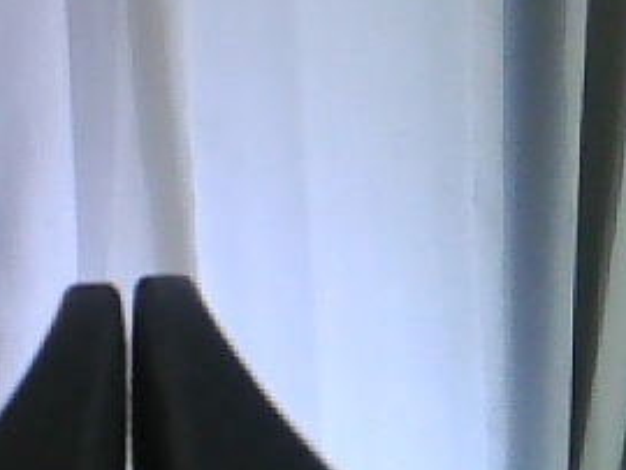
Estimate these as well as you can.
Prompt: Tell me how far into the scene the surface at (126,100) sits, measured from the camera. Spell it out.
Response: Eighty-two centimetres.

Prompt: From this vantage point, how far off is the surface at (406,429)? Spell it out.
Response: Ninety-three centimetres.

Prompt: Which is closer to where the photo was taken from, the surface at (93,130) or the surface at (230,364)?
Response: The surface at (230,364).

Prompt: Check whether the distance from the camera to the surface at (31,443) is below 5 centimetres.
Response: No.

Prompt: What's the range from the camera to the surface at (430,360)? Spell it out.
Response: Ninety-one centimetres.

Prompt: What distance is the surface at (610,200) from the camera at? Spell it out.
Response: One hundred centimetres.

